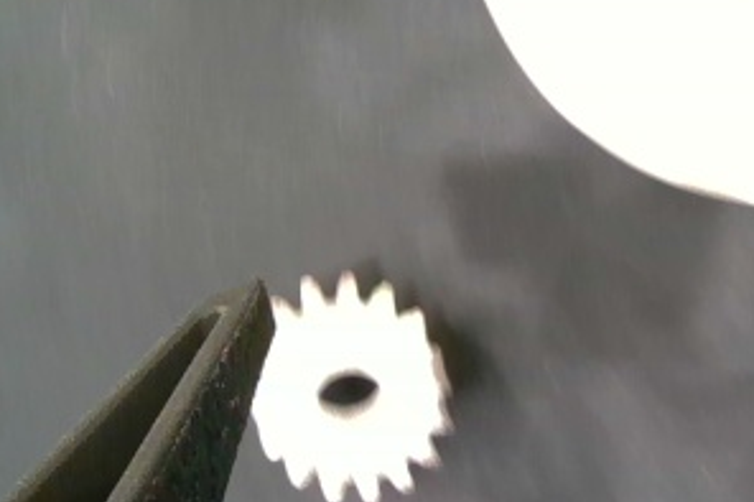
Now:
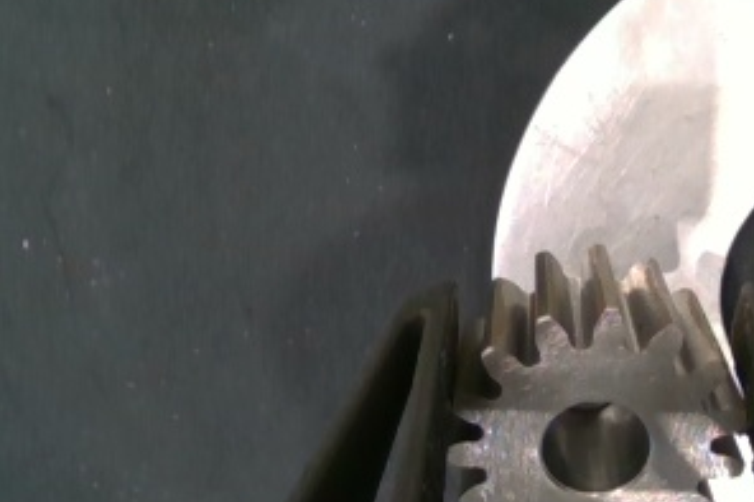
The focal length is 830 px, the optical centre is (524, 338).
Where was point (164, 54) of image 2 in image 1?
out of view
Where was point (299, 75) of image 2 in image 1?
out of view
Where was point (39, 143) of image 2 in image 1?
out of view
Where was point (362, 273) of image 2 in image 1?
out of view
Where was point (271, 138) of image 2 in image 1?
out of view
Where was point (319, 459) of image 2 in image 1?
on the gripper
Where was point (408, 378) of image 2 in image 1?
on the gripper
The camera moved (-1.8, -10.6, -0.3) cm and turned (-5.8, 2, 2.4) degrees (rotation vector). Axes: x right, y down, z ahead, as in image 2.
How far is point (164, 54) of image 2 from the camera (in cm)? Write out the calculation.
Match in image 1: out of view, so can't triangulate
Estimated depth ≈ 15.2 cm
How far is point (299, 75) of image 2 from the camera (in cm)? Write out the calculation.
Match in image 1: out of view, so can't triangulate
Estimated depth ≈ 15.4 cm
